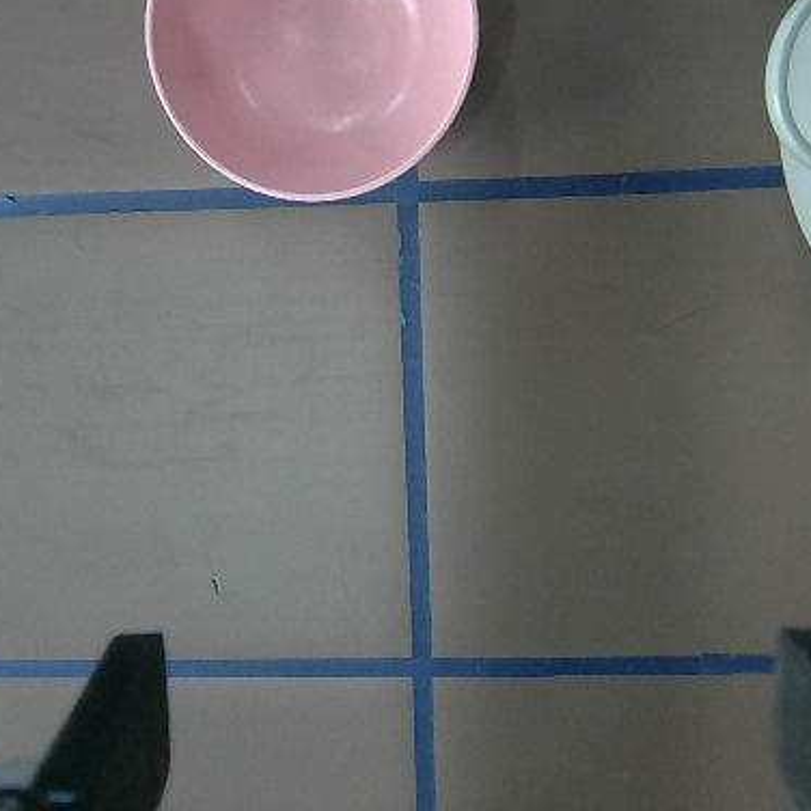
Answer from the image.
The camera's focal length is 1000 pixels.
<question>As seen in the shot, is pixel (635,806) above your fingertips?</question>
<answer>No</answer>
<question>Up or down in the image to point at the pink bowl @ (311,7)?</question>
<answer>Up</answer>
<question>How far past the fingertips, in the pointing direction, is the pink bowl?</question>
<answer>11.8 inches</answer>
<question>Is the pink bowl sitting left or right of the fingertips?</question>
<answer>Left</answer>
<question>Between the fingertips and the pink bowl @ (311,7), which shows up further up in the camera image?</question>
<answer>The pink bowl @ (311,7)</answer>
